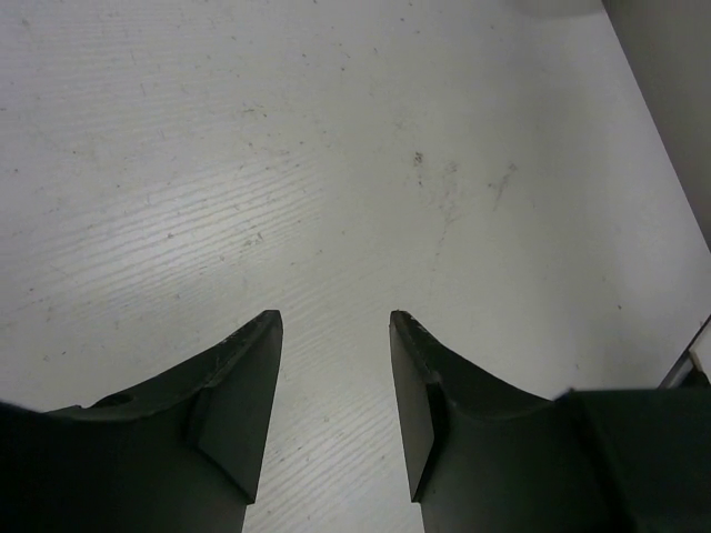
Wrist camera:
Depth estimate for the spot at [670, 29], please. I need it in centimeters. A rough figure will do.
It's 50 centimeters away.
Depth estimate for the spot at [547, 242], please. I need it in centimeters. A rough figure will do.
It's 35 centimeters away.
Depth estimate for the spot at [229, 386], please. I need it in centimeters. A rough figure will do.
It's 9 centimeters away.
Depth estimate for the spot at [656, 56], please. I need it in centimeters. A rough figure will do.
It's 51 centimeters away.
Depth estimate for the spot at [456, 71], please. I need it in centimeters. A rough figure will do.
It's 33 centimeters away.
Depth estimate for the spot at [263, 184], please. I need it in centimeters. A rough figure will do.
It's 23 centimeters away.
